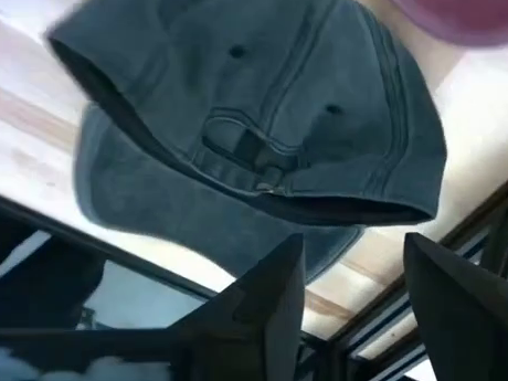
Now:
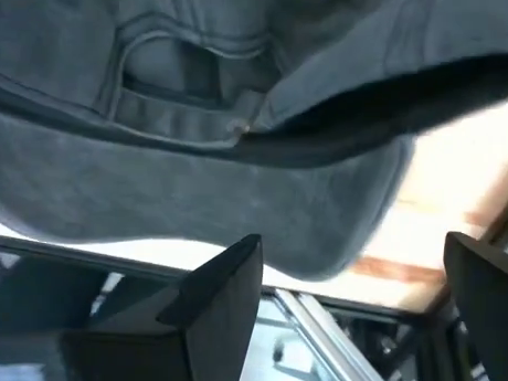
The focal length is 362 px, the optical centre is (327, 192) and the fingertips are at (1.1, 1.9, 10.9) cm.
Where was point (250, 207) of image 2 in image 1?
[242, 233]
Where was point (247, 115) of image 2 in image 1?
[273, 183]
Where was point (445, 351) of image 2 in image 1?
[338, 371]
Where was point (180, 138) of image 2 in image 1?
[222, 182]
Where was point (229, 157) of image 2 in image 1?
[246, 201]
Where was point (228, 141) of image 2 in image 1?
[252, 193]
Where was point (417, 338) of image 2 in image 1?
[318, 359]
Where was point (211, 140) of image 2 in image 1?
[241, 189]
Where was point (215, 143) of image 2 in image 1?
[244, 191]
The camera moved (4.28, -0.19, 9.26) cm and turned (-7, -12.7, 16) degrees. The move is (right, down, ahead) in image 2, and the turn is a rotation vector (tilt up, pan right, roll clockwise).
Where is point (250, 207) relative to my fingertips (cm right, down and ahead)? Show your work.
In image 1: (242, 233)
Lens distortion: small
With the camera's turn undone = (242, 233) rotated by (7, 12.7, -16) degrees = (331, 199)
Parallax in x = 331 − 250 = 81 px
Pixels from centre = 331 − 327 = 4 px
Depth = (focal length × move right − pixels from centre × move ahead) ÷ parallax = (362 × 4.28 − 4 × 9.26) ÷ 81 = (1549.36 − 37.04) ÷ 81 = 1512.32 ÷ 81 = 18.7 cm
Right of the camera = (x − centre x) × depth ÷ focal length = (250 − 327) × 18.7 ÷ 362 = -4.0 cm
Down from the camera = (y − centre y) × depth ÷ focal length = (207 − 192) × 18.7 ÷ 362 = 0.8 cm
Offset = (right, down, depth) − fingertips = (-4.0, 0.8, 18.7) − (1.1, 1.9, 10.9) = (-5.1, -1.1, 7.8) cm
Between the fingers? no
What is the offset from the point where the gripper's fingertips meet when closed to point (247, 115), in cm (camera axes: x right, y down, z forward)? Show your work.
In image 1: (273, 183)
Lens distortion: small
With the camera's turn undone = (273, 183) rotated by (7, 12.7, -16) degrees = (346, 143)
Parallax in x = 346 − 247 = 99 px
Pixels from centre = 346 − 327 = 19 px
Depth = (focal length × move right − pixels from centre × move ahead) ÷ parallax = (362 × 4.28 − 19 × 9.26) ÷ 99 = (1549.36 − 175.94) ÷ 99 = 1373.42 ÷ 99 = 13.9 cm
Right of the camera = (x − centre x) × depth ÷ focal length = (247 − 327) × 13.9 ÷ 362 = -3.1 cm
Down from the camera = (y − centre y) × depth ÷ focal length = (115 − 192) × 13.9 ÷ 362 = -3.0 cm
Offset = (right, down, depth) − fingertips = (-3.1, -3.0, 13.9) − (1.1, 1.9, 10.9) = (-4.2, -4.9, 3.0) cm
Between the fingers? no
